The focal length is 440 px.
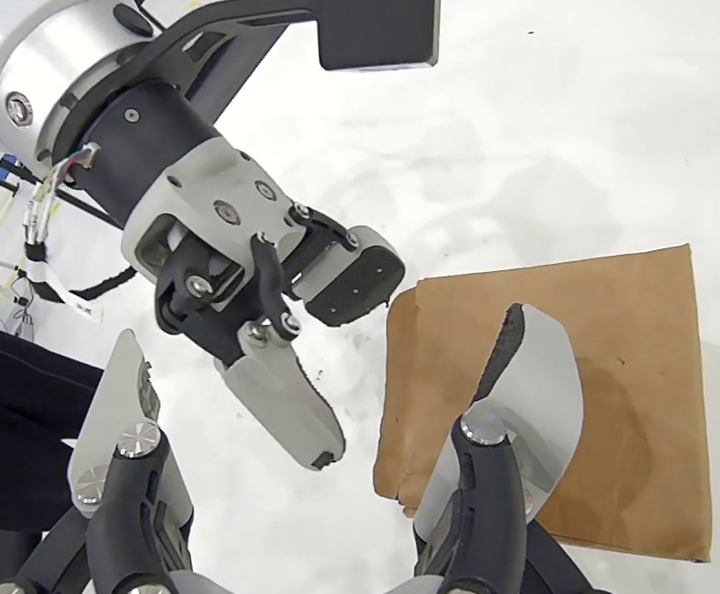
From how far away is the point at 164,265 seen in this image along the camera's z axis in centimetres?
16.0

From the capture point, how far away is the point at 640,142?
0.731 feet

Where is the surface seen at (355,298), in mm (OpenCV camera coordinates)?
(-7, 2, 242)

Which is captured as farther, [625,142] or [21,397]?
[21,397]

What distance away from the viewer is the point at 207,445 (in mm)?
320

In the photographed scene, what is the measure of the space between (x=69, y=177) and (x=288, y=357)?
4.40 inches

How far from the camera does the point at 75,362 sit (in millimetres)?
776

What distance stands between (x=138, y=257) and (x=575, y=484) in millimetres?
163

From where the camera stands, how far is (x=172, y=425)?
1.157 feet

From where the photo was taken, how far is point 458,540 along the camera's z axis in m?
0.069

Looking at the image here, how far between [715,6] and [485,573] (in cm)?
29.6

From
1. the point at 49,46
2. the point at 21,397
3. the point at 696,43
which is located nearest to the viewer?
the point at 49,46

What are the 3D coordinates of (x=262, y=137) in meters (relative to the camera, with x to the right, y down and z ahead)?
(-0.104, -0.156, 0.430)

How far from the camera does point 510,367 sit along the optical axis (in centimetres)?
9.2

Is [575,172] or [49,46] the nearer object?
[49,46]

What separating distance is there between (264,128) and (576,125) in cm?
29.7

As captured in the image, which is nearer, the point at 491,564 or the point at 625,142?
the point at 491,564

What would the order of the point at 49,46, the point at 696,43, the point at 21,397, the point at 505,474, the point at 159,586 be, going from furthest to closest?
the point at 21,397 > the point at 696,43 > the point at 49,46 > the point at 505,474 > the point at 159,586

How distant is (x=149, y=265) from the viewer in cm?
15.8

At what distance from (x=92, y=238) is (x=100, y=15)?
2459mm

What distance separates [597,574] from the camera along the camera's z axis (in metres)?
0.168

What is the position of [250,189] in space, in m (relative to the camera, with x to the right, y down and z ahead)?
(-0.048, -0.044, 0.178)

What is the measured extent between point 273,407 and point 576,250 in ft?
0.552
